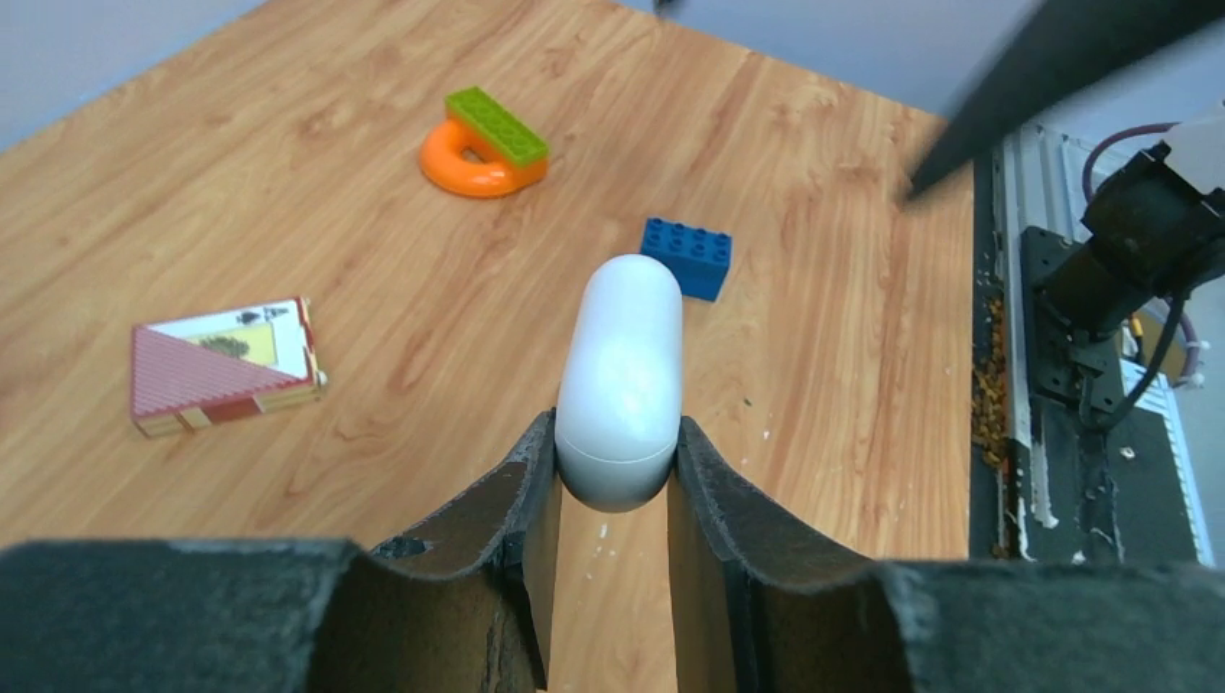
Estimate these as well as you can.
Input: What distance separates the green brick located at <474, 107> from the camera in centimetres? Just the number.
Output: 50.5
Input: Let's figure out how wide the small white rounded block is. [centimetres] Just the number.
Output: 2.3
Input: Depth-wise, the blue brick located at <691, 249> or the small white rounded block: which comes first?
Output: small white rounded block
